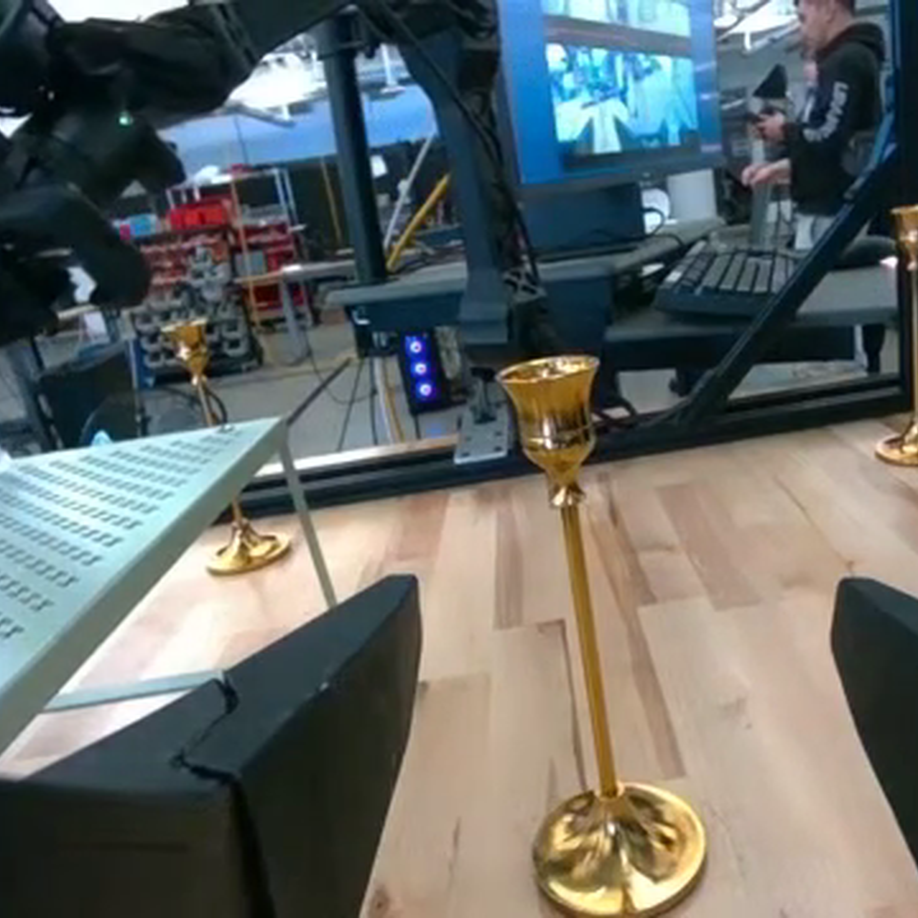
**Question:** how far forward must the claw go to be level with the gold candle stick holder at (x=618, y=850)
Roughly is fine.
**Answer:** 5 in

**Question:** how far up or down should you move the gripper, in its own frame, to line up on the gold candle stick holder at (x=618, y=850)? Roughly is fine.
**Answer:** 7 in down

